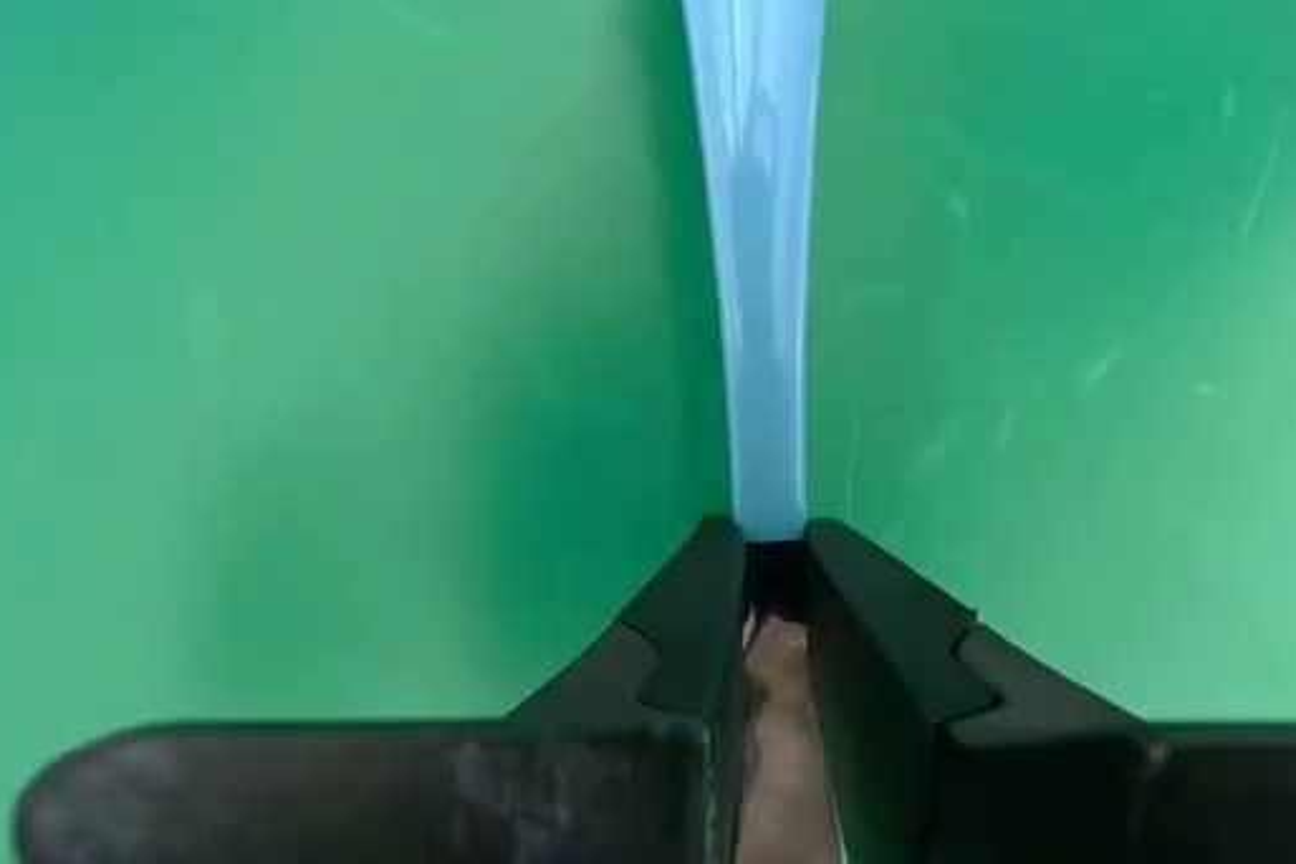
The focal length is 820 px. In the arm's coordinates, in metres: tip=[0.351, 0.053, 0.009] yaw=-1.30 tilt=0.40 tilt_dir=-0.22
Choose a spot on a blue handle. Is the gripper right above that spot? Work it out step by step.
Blue handle: pixel (774, 516)
Where the gripper would land: (761, 545)
Gap right in the picture ≈ 0.000 m
Gap up in the picture ≈ 0.006 m
Picture right, in the arm's axes = (cos(yaw), sin(yaw)) = (cos(-1.30), sin(-1.30)) = (0.267, -0.964)
Picture up, in the arm's axes = (-sin(yaw), cos(yaw)) = (0.964, 0.267)
Move = gap right × picture right + gap up × picture up = 0.000 × (0.267, -0.964) + 0.006 × (0.964, 0.267) = (0.006, 0.002) m
Target = tip + move = (0.351, 0.053) + (0.006, 0.002) = (0.357, 0.055) m
Distance to move = √(0.006² + 0.002²) = 0.006 m
Lined up (within 0.02 m)? 0.006 < 0.02, so yes
